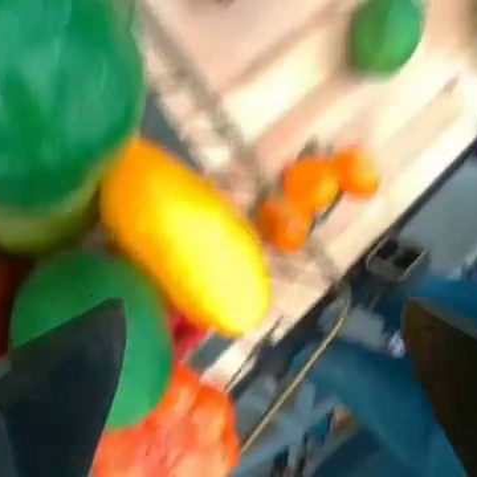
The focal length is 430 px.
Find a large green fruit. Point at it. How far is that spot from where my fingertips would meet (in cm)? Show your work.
Where the fingertips would meet: pixel (263, 317), depth ≈ 11.0 cm
Large green fruit: pixel (386, 27), depth ≈ 31.6 cm
Forward = object depth - fingertip depth = 31.6 - 11.0 = 20.6 cm
Right of the fingertips ≈ 11.1 cm
Down from the fingertips ≈ -17.9 cm
Distance = √(forward² + right² + down²) = √(20.6² + 11.1² + (-17.9)²) = 29.5 cm
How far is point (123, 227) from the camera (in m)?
0.19
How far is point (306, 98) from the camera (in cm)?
34.3
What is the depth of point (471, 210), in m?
2.17
